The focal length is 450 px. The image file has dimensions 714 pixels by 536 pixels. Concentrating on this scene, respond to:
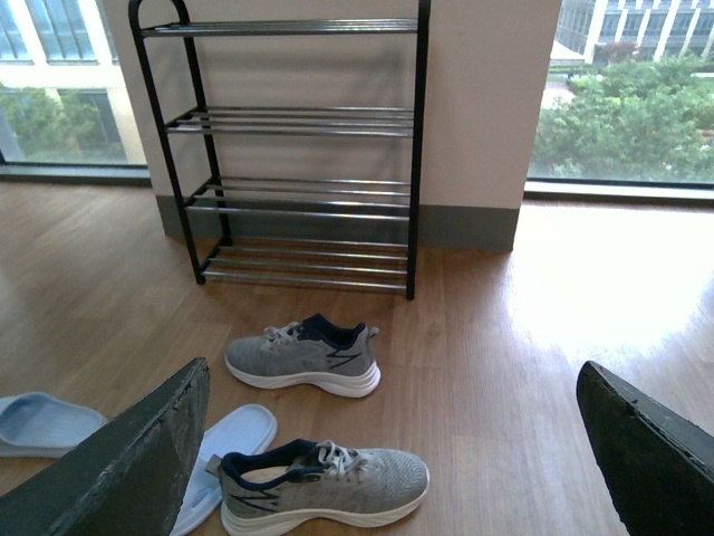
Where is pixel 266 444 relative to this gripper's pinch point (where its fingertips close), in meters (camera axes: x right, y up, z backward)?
(-0.145, -0.236, -0.566)

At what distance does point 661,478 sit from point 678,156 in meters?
1.730

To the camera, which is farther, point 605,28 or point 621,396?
point 605,28

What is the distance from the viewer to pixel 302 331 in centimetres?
76.2

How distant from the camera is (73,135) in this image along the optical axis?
1695 millimetres

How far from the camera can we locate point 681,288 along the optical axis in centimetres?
100.4

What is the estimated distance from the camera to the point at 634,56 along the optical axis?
1.310 m

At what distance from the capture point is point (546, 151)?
148.9cm

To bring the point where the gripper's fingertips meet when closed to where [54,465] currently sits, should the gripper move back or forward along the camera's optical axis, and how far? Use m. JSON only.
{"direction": "back", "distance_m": 0.036}

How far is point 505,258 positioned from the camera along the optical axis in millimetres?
1126

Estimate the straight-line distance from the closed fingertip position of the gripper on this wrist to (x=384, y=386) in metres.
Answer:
0.694

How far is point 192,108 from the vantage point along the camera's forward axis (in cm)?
104.2

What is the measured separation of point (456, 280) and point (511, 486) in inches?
19.84

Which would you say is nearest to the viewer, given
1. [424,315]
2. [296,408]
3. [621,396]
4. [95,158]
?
[621,396]

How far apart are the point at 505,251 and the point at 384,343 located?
1.578 feet

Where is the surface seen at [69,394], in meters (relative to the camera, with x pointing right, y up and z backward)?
(-0.498, -0.210, -0.762)

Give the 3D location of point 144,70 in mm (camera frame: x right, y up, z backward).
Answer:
(-377, 358, -780)

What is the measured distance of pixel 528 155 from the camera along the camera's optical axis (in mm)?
986

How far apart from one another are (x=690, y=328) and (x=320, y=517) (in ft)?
2.670

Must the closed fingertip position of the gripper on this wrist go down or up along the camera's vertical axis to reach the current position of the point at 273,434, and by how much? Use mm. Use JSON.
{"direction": "down", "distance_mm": 226}

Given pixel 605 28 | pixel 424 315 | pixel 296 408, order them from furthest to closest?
pixel 605 28 → pixel 424 315 → pixel 296 408

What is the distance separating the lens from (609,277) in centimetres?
104.9

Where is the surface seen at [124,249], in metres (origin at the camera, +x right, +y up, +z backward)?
(-0.622, 0.063, -1.179)

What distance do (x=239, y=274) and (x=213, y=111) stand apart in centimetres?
38.7

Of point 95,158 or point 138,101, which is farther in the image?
point 95,158

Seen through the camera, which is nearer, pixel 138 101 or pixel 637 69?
pixel 138 101

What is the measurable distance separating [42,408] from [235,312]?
368 millimetres
